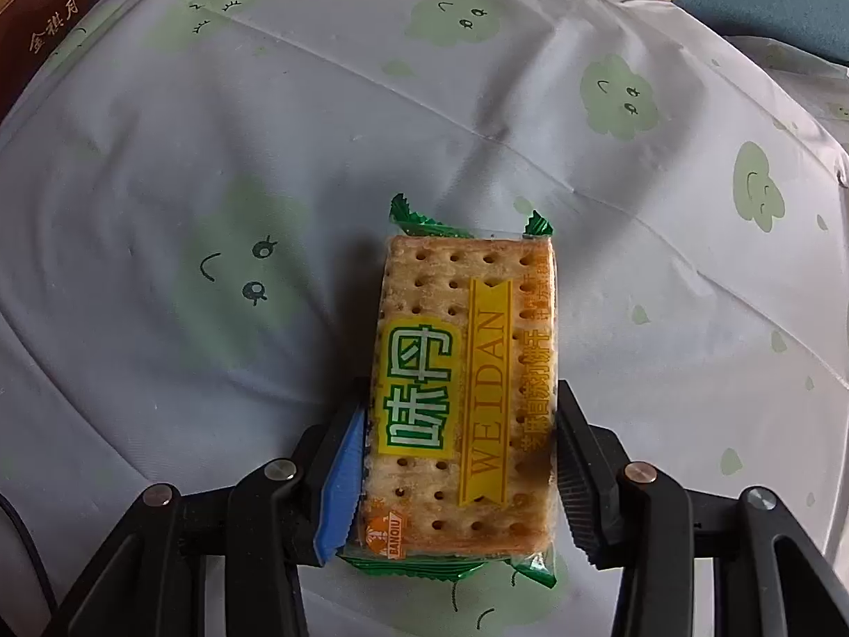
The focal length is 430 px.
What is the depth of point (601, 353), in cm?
14.0
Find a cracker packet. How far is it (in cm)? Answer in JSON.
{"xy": [459, 491], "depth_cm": 9.3}
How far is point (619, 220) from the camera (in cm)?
16.4
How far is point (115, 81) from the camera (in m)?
0.136
